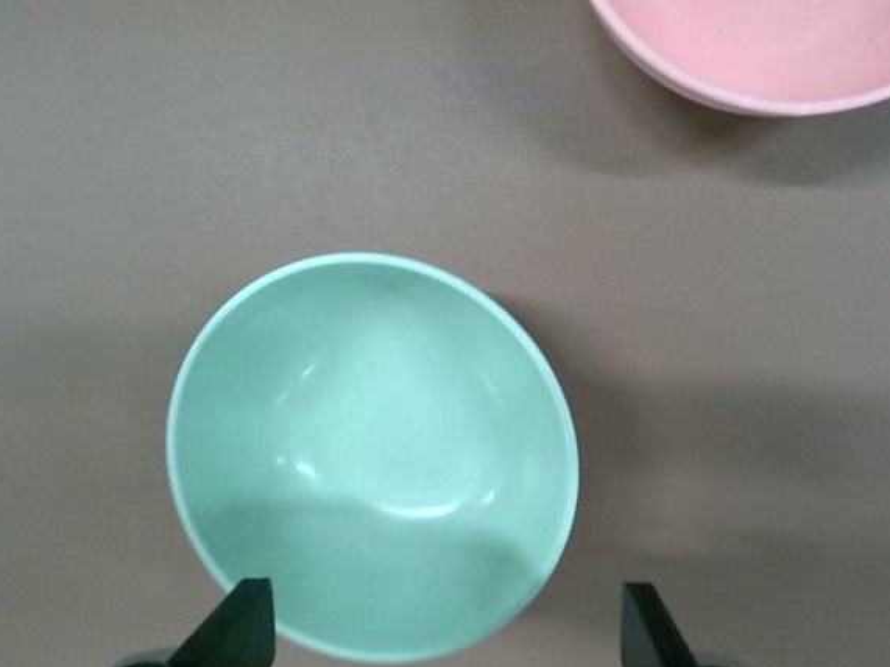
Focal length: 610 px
**How far is the fingertip position from the green bowl at (373, 440)?**
3.6 inches.

